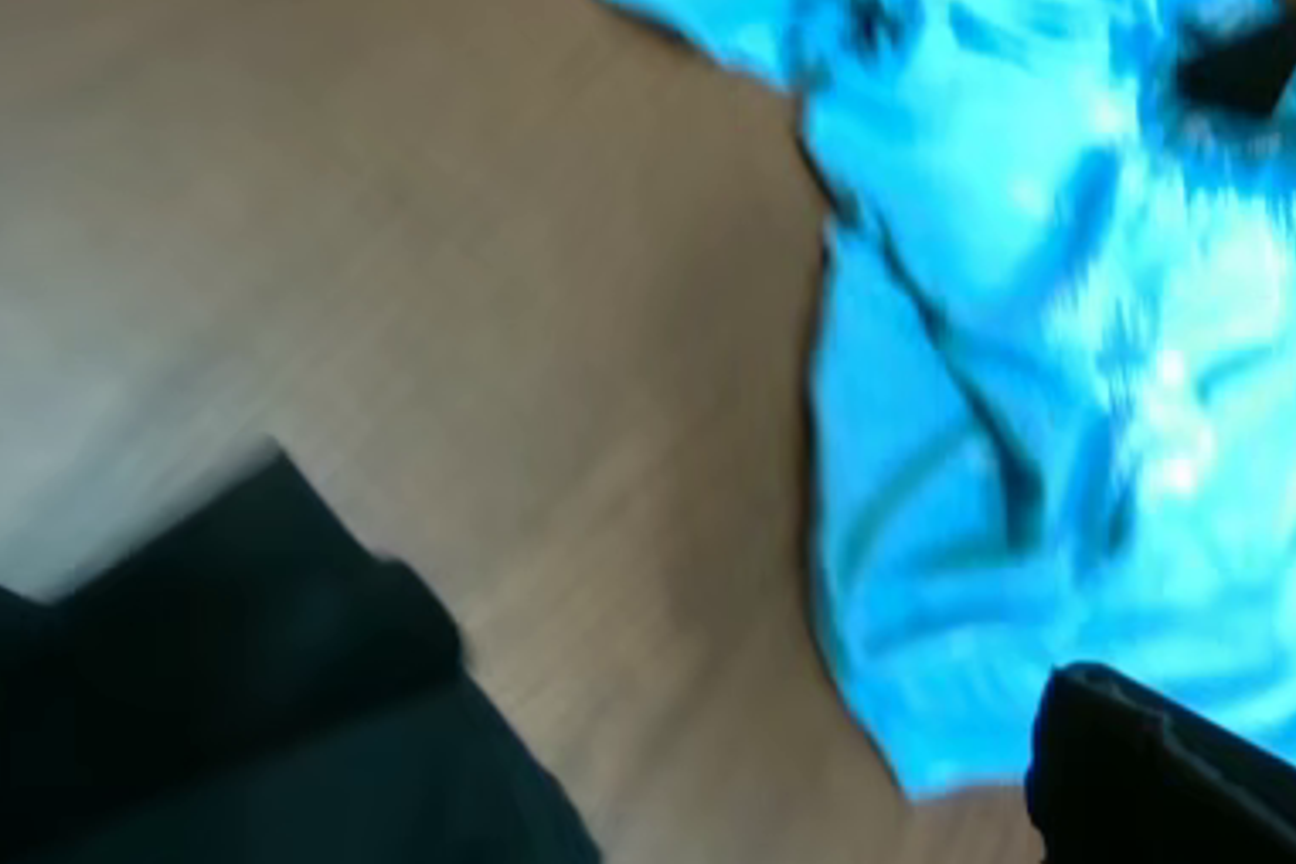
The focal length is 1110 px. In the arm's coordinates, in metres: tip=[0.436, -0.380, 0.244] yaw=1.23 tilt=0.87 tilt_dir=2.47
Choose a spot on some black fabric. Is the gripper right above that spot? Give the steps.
Black fabric: pixel (263, 767)
Spot straight below the gripper: (195, 712)
Error right in the image ≈ 0.020 m
Error up in the image ≈ -0.013 m
Image right, in the arm's axes = (cos(yaw), sin(yaw)) = (cos(1.23), sin(1.23)) = (0.334, 0.942)
Image up, in the arm's axes = (-sin(yaw), cos(yaw)) = (-0.942, 0.334)
Move = error right × image right + error up × image up = 0.020 × (0.334, 0.942) + (-0.013) × (-0.942, 0.334) = (0.019, 0.014) m
New position = tip + move = (0.436, -0.380) + (0.019, 0.014) = (0.455, -0.366) m
Distance to move = √(0.019² + 0.014²) = 0.024 m
Lined up (within 0.02 m)? 0.024 ≥ 0.02, so no
